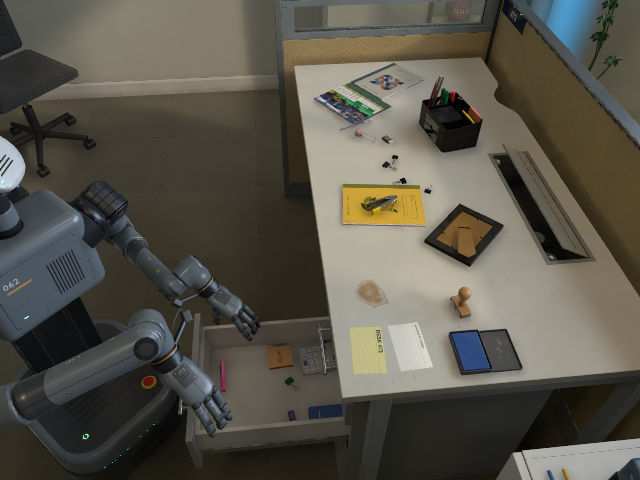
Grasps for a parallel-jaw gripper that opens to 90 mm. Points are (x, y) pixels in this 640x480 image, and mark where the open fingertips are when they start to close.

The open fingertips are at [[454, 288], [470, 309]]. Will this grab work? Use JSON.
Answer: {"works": true}

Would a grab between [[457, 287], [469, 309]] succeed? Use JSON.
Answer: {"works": true}

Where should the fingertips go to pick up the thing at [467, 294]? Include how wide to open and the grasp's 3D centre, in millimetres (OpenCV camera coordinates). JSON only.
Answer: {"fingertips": [[453, 293], [472, 302]], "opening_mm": 51, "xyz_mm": [350, 142, 1308]}

